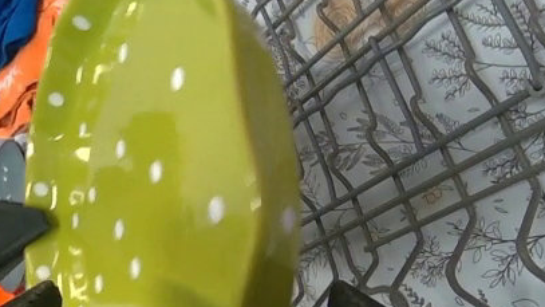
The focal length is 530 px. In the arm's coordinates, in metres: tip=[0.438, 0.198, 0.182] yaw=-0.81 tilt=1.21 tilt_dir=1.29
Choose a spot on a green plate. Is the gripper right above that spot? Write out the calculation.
Green plate: at (162, 164)
Spot straight below the gripper: (198, 291)
Error right in the image ≈ -0.021 m
Error up in the image ≈ 0.040 m
Image right, in the arm's axes = (cos(yaw), sin(yaw)) = (cos(-0.81), sin(-0.81)) = (0.689, -0.724)
Image up, in the arm's axes = (-sin(yaw), cos(yaw)) = (0.724, 0.689)
Move = error right × image right + error up × image up = -0.021 × (0.689, -0.724) + 0.040 × (0.724, 0.689) = (0.014, 0.043) m
Target = tip + move = (0.438, 0.198) + (0.014, 0.043) = (0.452, 0.241) m
Distance to move = √(0.014² + 0.043²) = 0.045 m
Lined up (within 0.02 m)? 0.045 ≥ 0.02, so no
